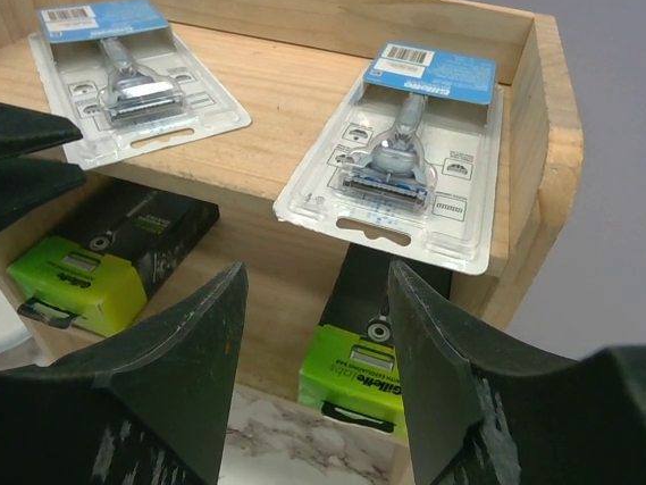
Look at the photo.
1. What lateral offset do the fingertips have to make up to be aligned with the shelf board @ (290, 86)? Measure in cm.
Left by 2.4 cm.
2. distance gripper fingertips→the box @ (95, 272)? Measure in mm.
308 mm.
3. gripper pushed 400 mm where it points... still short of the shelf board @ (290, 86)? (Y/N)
N.
